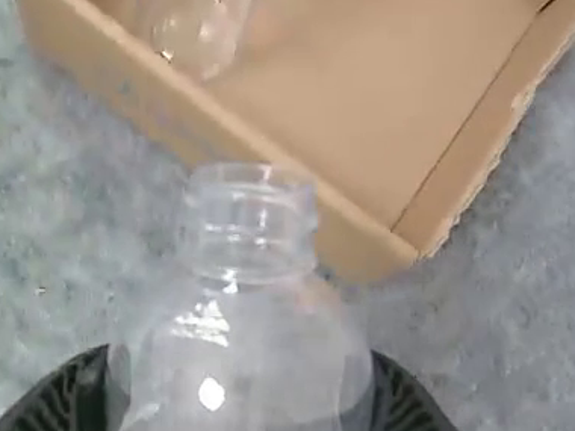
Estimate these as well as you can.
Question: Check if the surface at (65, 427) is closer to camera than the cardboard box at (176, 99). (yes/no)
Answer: yes

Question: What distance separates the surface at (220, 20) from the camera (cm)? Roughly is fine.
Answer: The surface at (220, 20) sits about 28 centimetres away.

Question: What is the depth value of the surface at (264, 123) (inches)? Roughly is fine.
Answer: Around 10 inches.

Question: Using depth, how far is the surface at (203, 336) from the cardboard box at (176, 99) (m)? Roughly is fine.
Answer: Somewhere around 0.12 metres.

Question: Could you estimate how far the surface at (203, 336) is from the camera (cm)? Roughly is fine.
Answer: Roughly 11 centimetres.

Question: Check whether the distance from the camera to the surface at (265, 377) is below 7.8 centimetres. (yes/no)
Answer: no

